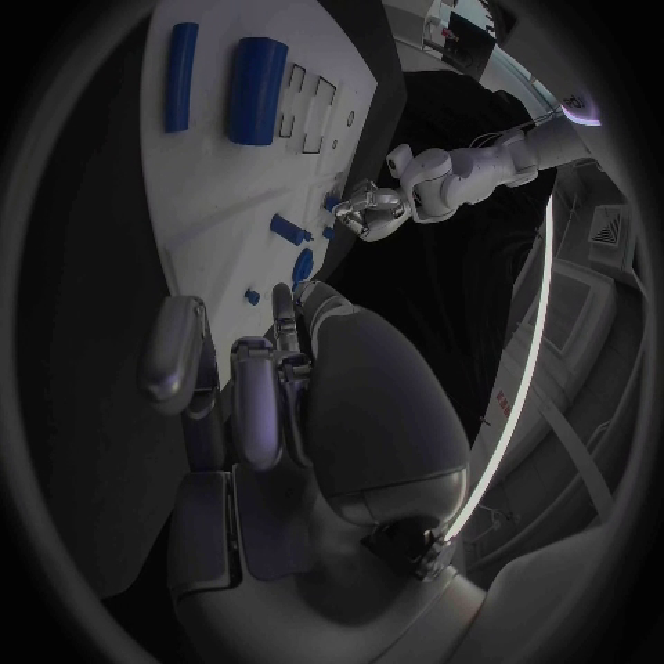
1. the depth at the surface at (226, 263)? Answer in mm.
151 millimetres
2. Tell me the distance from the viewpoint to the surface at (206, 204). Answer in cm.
11.4 centimetres
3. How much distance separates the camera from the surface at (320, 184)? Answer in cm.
25.3 centimetres
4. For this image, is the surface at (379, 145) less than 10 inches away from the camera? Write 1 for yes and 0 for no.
0
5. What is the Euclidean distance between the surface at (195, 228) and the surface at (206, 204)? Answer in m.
0.018 metres
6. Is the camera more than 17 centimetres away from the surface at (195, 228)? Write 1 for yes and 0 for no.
0
